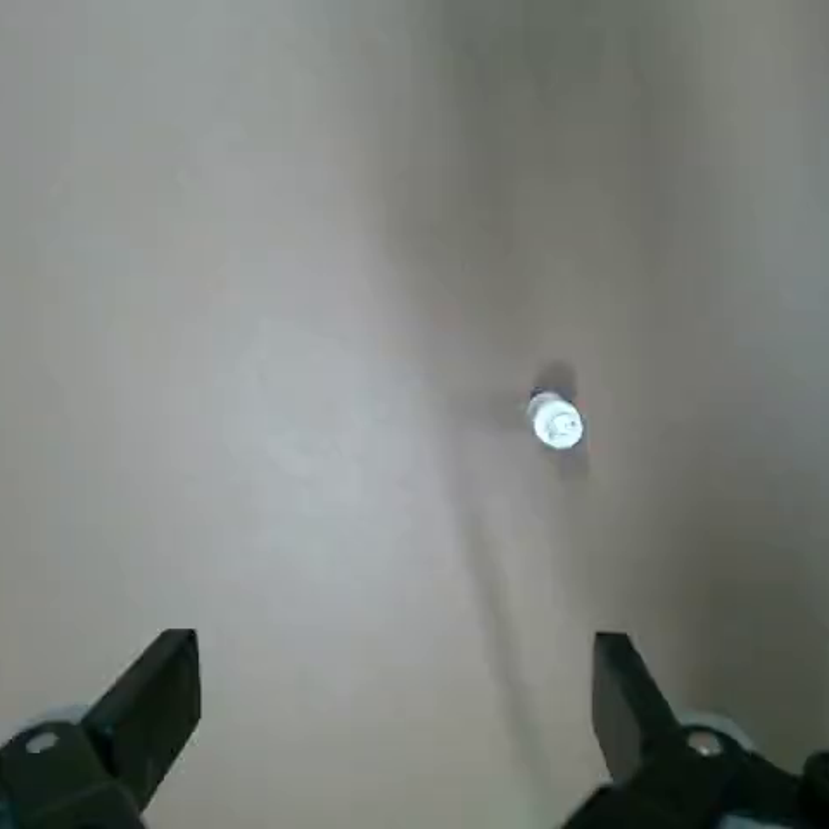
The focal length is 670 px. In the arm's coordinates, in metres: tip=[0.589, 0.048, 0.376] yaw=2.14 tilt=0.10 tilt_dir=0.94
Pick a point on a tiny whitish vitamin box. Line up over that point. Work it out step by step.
Tiny whitish vitamin box: at (555, 422)
Going straight down, the gripper lands at: (416, 382)
Error right in the image ≈ 0.099 m
Error up in the image ≈ -0.021 m
Image right, in the arm's axes = (cos(yaw), sin(yaw)) = (cos(2.14), sin(2.14)) = (-0.539, 0.842)
Image up, in the arm's axes = (-sin(yaw), cos(yaw)) = (-0.842, -0.539)
Move = error right · image right + error up · image up = 0.099 · (-0.539, 0.842) + (-0.021) · (-0.842, -0.539) = (-0.036, 0.095) m
Target = tip + move = (0.589, 0.048) + (-0.036, 0.095) = (0.553, 0.143) m
Length of the move = √((-0.036)² + 0.095²) = 0.102 m
Lined up before the move (within 0.02 m)? 0.102 ≥ 0.02, so no
